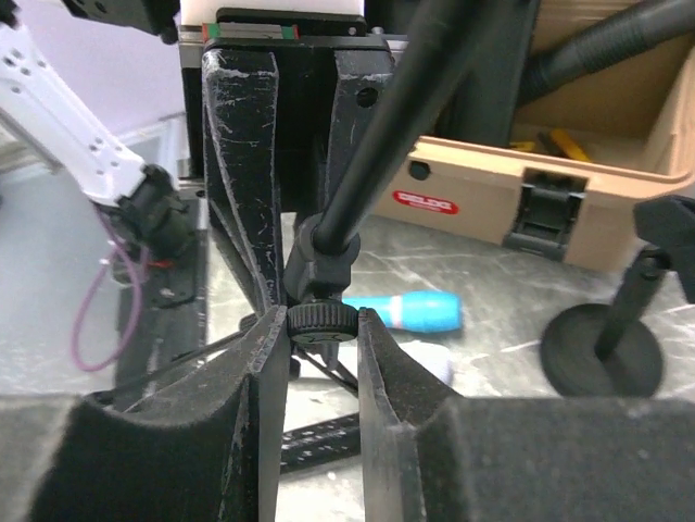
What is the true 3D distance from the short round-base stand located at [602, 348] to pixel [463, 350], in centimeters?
13.2
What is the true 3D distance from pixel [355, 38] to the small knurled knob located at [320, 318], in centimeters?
9.2
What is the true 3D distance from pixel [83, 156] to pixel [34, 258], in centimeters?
34.9
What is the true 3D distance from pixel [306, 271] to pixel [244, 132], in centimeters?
5.1
